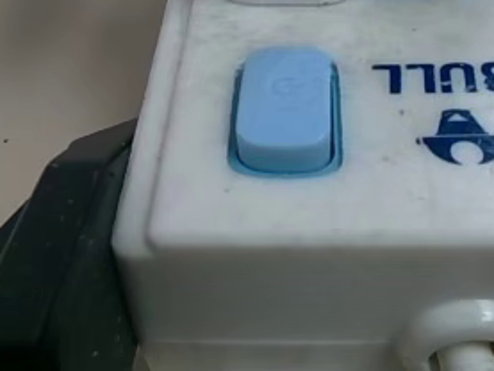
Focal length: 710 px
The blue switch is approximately 0.012 meters in width.
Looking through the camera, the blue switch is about 0.079 meters away.
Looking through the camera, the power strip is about 0.076 meters away.
